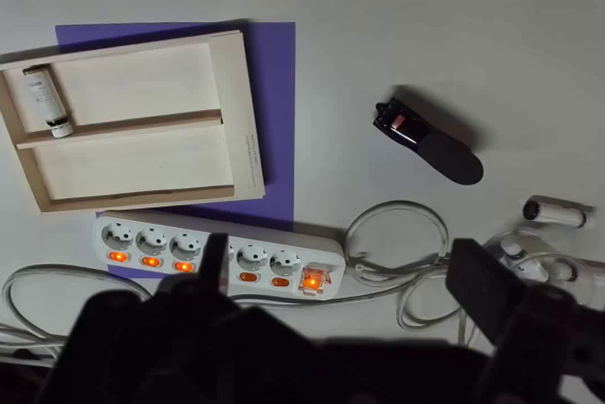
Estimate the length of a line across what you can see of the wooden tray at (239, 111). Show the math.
Physical size ≈ 27.8 cm
Edge pixels: (12, 145), (254, 113)
Apparent size = √((254 − 12)² + (145 − 113)²) = 244 px
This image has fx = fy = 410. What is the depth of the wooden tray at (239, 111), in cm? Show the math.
Depth = focal length × physical size ÷ apparent size = 410 × 27.8 ÷ 244 = 46.7 cm
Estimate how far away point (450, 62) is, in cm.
43.7
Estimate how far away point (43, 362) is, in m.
0.65
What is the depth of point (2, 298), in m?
0.60
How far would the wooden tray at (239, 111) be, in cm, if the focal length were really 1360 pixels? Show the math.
Depth = focal length × physical size ÷ apparent size = 1360 × 27.8 ÷ 244 = 155.0 cm
